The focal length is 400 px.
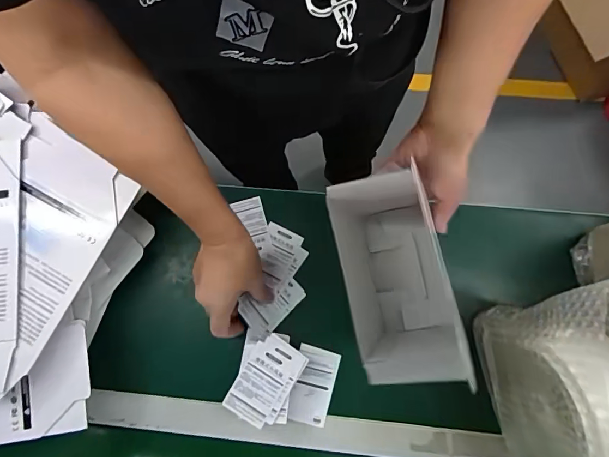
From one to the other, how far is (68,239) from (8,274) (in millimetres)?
76

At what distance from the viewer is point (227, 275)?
479mm

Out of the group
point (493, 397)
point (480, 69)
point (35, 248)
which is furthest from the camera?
point (493, 397)

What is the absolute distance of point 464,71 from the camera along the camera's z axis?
378mm

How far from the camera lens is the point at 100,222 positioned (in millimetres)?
460

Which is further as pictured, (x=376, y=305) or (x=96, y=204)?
(x=376, y=305)

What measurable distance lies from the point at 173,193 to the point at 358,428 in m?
0.38

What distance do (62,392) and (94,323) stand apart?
0.274 ft

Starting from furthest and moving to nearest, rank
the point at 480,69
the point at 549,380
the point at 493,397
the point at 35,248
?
the point at 493,397 → the point at 35,248 → the point at 549,380 → the point at 480,69

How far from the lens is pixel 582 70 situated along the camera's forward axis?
1.22 metres

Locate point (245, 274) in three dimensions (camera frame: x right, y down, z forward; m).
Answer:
(-0.073, 0.055, 0.484)

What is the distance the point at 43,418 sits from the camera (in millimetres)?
473

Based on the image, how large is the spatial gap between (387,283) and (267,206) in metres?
0.20

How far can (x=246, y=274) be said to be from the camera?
48.5cm

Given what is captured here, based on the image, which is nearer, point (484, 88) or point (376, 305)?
point (484, 88)

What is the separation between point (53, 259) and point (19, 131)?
16.9 cm

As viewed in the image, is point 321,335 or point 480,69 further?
point 321,335

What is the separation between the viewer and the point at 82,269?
456mm

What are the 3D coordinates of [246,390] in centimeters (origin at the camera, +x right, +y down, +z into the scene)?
(-7.2, 19.7, 49.9)

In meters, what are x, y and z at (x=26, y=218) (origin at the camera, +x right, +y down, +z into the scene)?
(-0.334, -0.012, 0.458)

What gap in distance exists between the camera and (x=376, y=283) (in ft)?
1.78

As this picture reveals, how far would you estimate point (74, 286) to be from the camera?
1.496ft

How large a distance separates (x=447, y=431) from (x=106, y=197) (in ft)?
1.70
